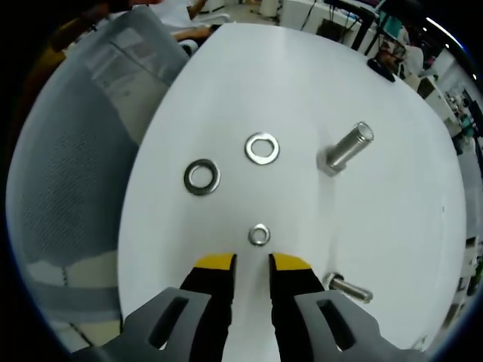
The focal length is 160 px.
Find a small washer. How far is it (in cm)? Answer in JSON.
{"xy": [258, 234], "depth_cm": 13.4}
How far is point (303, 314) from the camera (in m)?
0.045
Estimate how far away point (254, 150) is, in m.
0.157
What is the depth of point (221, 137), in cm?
16.1
